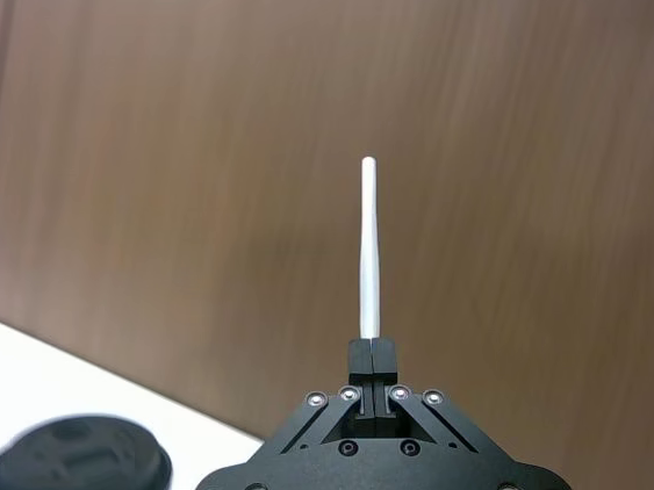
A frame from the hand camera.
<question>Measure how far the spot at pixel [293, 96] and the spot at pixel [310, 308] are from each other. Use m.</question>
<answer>about 0.204 m</answer>
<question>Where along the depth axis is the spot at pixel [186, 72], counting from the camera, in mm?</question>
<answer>about 480 mm</answer>
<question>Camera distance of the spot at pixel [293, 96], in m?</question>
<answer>about 0.440 m</answer>
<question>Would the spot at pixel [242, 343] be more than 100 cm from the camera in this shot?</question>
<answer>nope</answer>
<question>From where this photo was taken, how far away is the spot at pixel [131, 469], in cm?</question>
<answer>about 23.1 cm</answer>
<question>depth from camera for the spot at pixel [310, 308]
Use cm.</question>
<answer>about 44.3 cm</answer>
